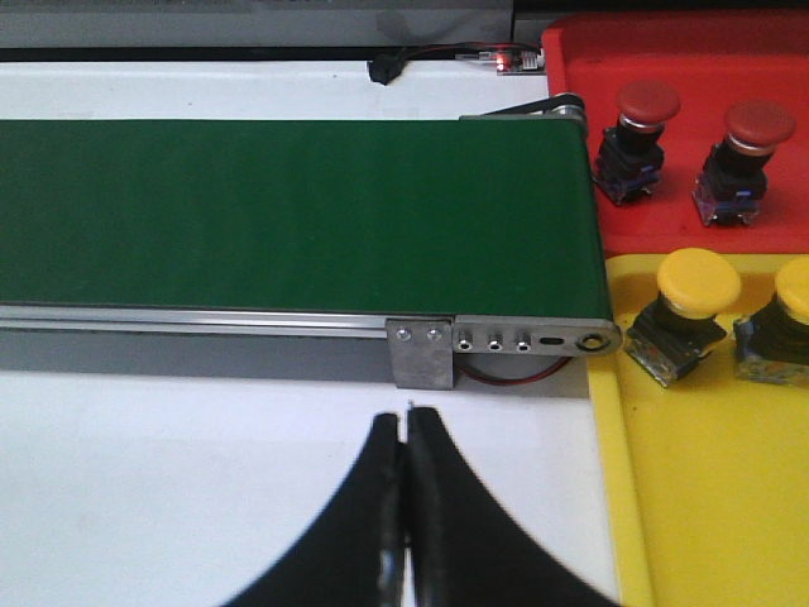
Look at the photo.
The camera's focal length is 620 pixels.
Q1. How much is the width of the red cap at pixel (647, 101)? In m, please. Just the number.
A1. 0.036

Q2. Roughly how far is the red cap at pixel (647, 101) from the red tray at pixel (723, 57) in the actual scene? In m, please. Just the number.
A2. 0.195

